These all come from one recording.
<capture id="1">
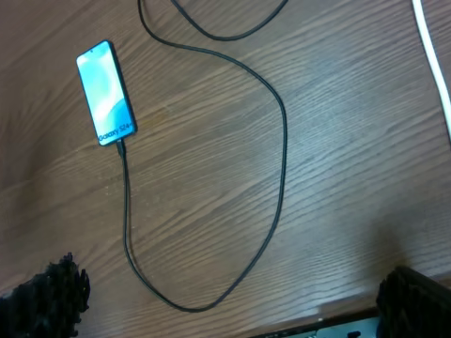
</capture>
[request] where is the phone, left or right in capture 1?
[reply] left
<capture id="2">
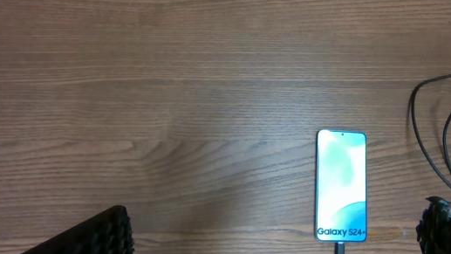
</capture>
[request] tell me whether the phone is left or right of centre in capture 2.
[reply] right
